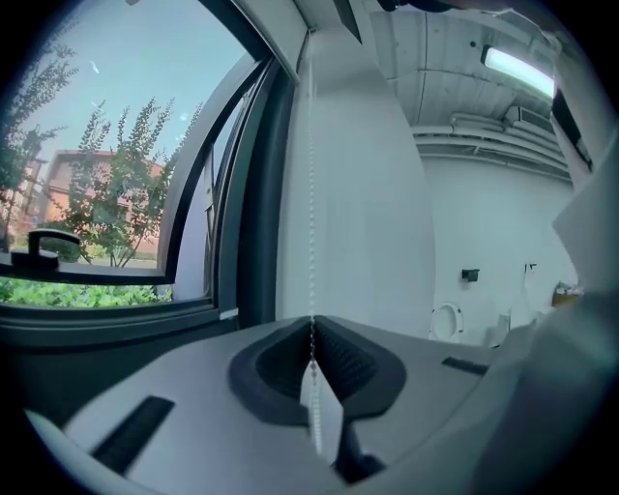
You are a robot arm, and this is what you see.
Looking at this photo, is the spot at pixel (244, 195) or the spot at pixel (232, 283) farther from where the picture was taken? The spot at pixel (244, 195).
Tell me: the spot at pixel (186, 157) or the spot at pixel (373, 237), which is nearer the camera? The spot at pixel (373, 237).
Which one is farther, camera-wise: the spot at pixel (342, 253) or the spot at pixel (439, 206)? The spot at pixel (439, 206).
